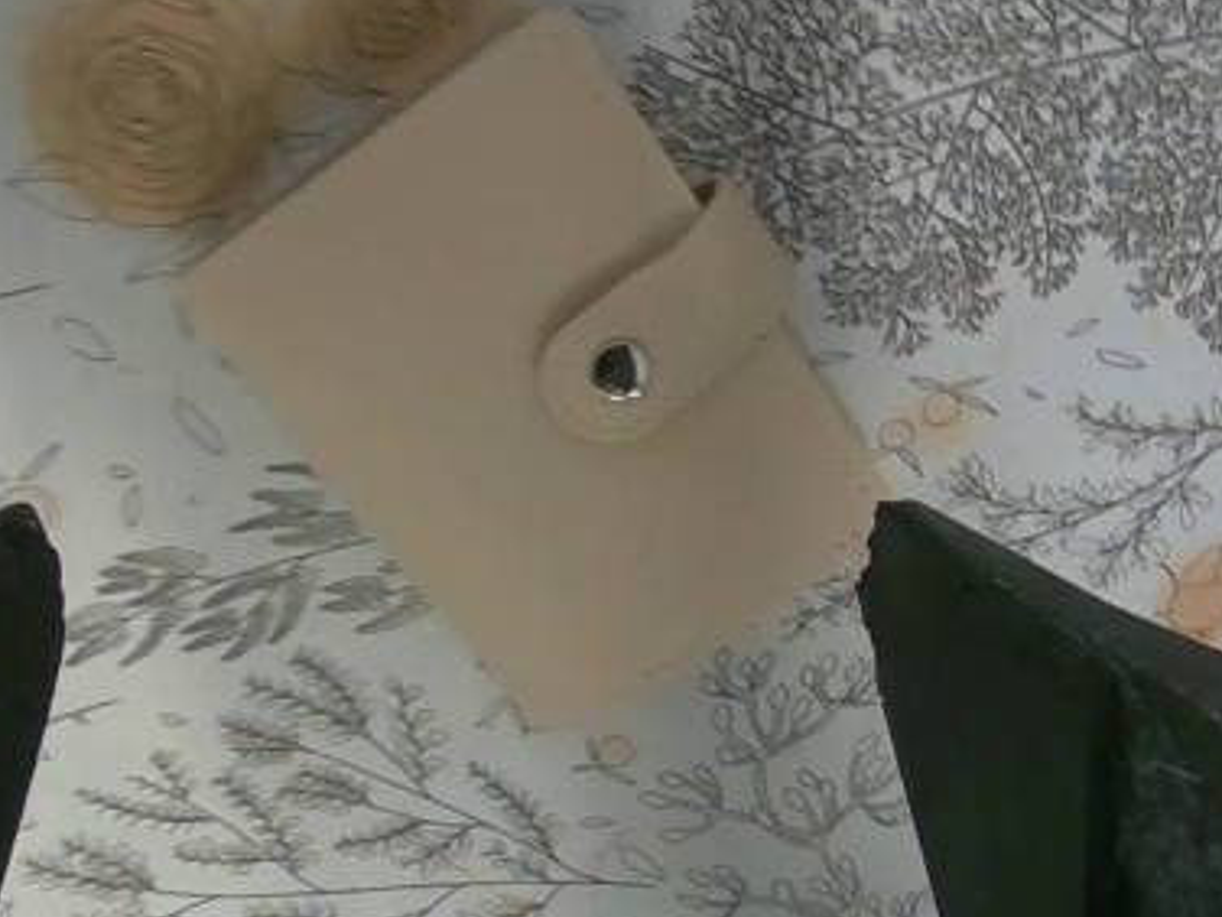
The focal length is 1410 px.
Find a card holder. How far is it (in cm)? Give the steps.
Location: (489, 310)
Edges: (368, 137), (767, 617)
Size in pixels = √((767 − 368)² + (617 − 137)²) = 624 px
Physical size ≈ 10.6 cm
Depth = focal length × physical size ÷ size in pixels = 1410 × 10.6 ÷ 624 = 24.0 cm
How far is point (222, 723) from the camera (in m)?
0.264
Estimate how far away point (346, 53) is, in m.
0.231
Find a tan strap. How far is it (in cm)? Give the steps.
Location: (680, 320)
Edges: (563, 427), (770, 234)
Size in pixels = √((770 − 563)² + (427 − 234)²) = 283 px
Physical size ≈ 4.6 cm
Depth = focal length × physical size ÷ size in pixels = 1410 × 4.6 ÷ 283 = 22.9 cm
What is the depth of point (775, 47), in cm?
23.3
